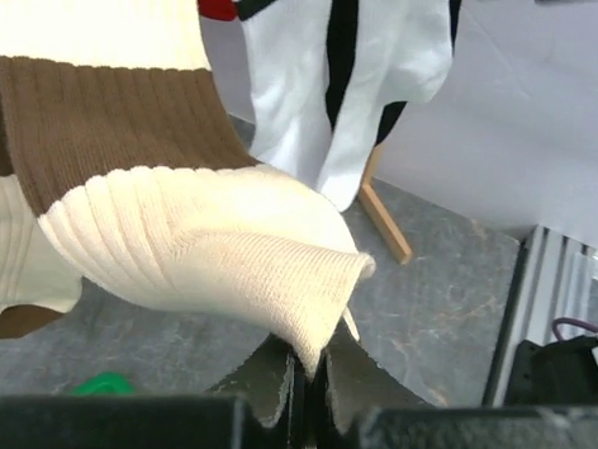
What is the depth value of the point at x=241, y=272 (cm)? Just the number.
11.3
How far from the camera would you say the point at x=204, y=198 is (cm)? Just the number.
13.5
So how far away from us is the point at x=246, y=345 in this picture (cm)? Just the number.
54.9
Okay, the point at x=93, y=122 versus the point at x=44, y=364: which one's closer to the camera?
point at x=93, y=122
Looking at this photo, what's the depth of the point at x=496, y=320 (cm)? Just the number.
61.3
